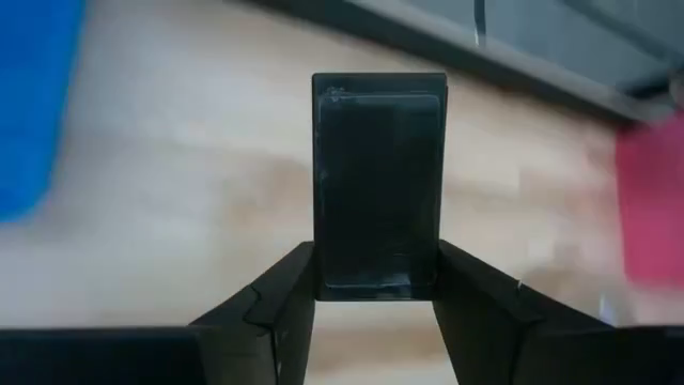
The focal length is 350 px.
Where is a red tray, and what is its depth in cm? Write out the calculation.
Position in the image: (650, 203)
Edges: (649, 126), (649, 287)
Span in the image = 287 − 126 = 161 px
True span ≈ 17.7 cm
Distance = focal length × true span / span in the image = 350 × 17.7 / 161 = 38.5 cm
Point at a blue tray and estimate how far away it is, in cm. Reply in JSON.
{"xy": [39, 102], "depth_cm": 16.5}
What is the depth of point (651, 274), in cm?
36.9
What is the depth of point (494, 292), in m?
0.07
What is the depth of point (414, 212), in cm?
9.4
